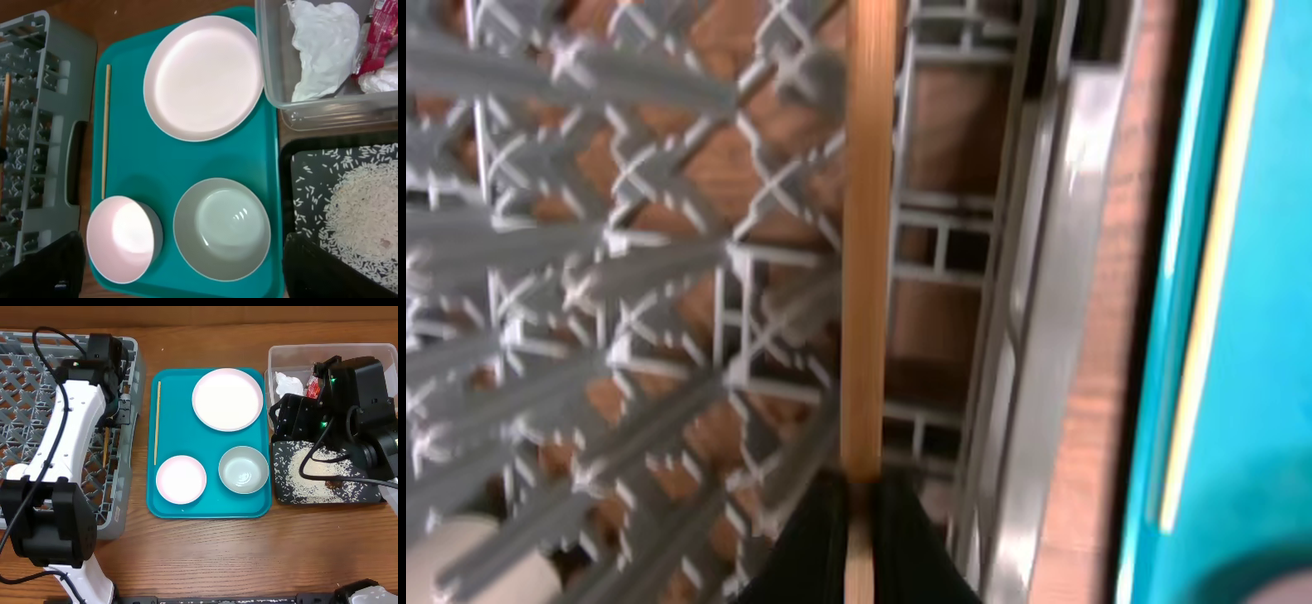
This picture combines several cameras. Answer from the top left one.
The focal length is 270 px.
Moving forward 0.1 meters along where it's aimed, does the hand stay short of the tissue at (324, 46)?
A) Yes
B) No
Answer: A
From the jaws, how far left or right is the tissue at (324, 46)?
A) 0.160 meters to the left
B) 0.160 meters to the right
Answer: B
